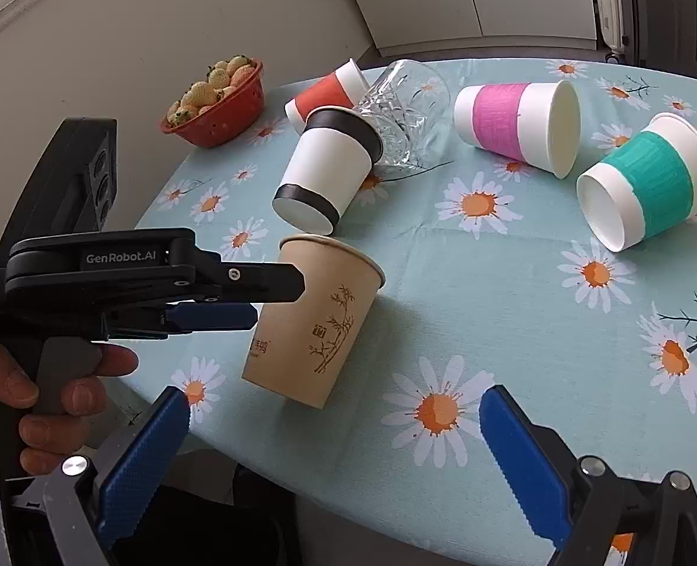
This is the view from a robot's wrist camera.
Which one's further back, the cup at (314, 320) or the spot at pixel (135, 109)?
The more distant is the spot at pixel (135, 109).

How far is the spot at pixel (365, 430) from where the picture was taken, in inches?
The camera is 7.9 inches from the spot at pixel (365, 430).

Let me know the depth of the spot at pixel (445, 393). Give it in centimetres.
It's 19.6 centimetres away.

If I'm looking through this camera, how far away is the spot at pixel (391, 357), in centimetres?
Approximately 22.2 centimetres.

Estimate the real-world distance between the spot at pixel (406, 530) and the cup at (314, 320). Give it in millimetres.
About 126 millimetres.

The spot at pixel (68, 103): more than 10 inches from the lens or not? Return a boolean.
True

